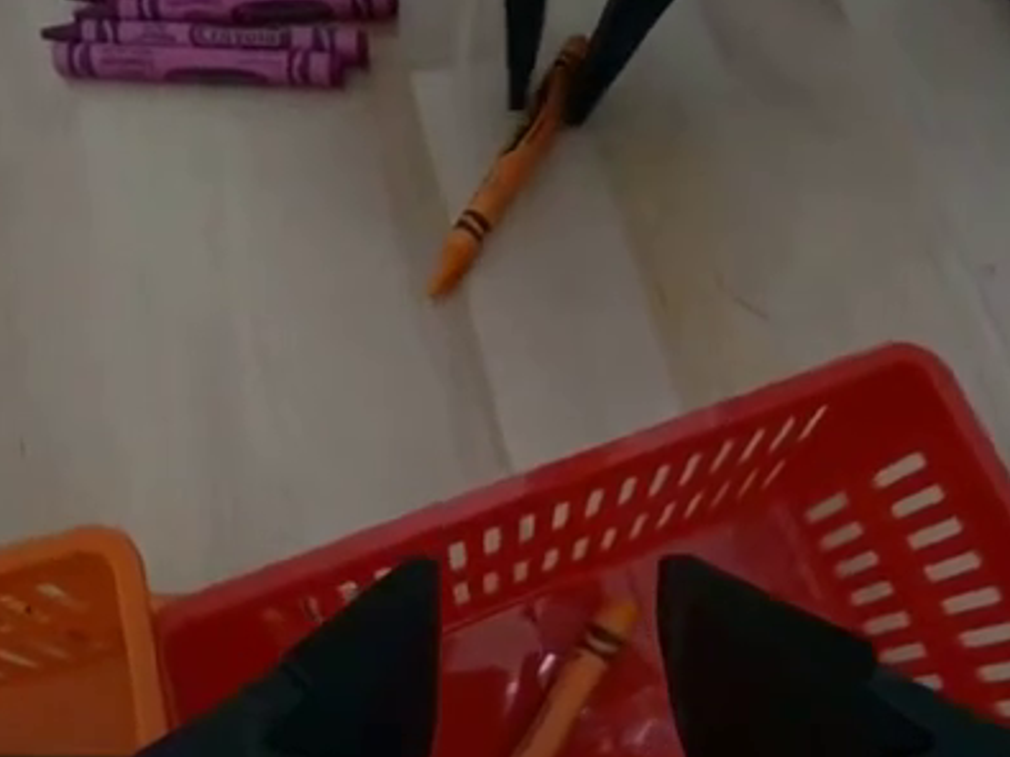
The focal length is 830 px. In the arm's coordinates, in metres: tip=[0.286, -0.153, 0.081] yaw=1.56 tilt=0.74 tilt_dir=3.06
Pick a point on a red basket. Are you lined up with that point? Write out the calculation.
Red basket: pixel (944, 535)
Spot straight below the gripper: (513, 683)
Error right in the picture ≈ 0.083 m
Error up in the picture ≈ 0.023 m
Picture right, in the arm's axes = (cos(yaw), sin(yaw)) = (cos(1.56), sin(1.56)) = (0.011, 1.000)
Picture up, in the arm's axes = (-sin(yaw), cos(yaw)) = (-1.000, 0.011)
Move = error right × picture right + error up × picture up = 0.083 × (0.011, 1.000) + 0.023 × (-1.000, 0.011) = (-0.022, 0.083) m
New position = tip + move = (0.286, -0.153) + (-0.022, 0.083) = (0.264, -0.070) m
Distance to move = √((-0.022)² + 0.083²) = 0.086 m
Lined up (within 0.02 m)? 0.086 ≥ 0.02, so no
